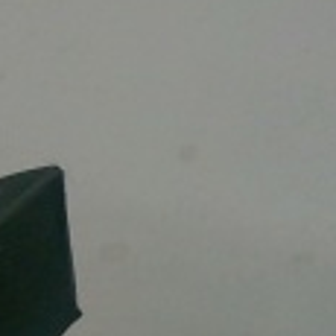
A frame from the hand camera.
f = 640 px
[request] How much distance separates the camera from the spot at (x=57, y=65)?
[reply] approximately 266 millimetres
[request] Compute the depth of the spot at (x=241, y=71) in camera coordinates.
[reply] approximately 241 millimetres
[request] Need the farther of the spot at (x=48, y=71) and the spot at (x=212, y=212) from the camera.
[reply] the spot at (x=48, y=71)
[request] Estimate the distance from the camera to the spot at (x=293, y=194).
[reply] approximately 200 millimetres
[request] Find the depth of the spot at (x=141, y=173).
[reply] approximately 219 millimetres
[request] What distance separates the spot at (x=48, y=71) from the spot at (x=57, y=65)?
[reply] approximately 4 millimetres
